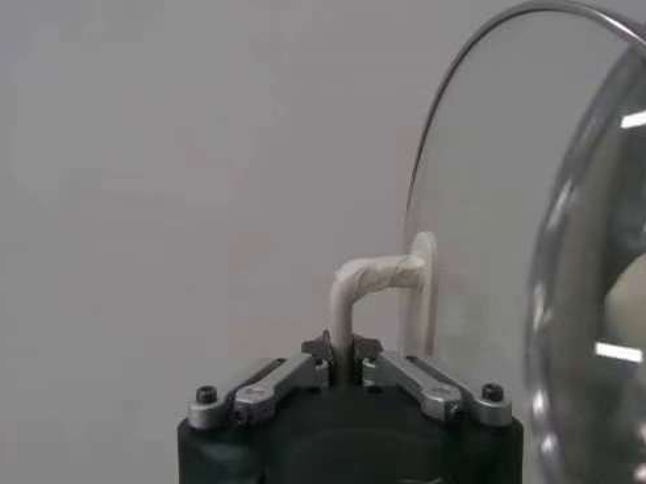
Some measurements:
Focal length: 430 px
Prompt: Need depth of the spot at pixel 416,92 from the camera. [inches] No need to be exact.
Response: 20 in

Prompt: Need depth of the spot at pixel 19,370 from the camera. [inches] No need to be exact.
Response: 20 in

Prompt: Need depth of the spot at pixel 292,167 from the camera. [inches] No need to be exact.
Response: 20 in

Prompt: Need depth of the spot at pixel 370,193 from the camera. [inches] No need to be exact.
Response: 20 in

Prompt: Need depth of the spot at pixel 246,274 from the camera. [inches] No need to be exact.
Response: 20 in

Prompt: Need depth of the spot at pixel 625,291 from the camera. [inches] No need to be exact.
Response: 10 in

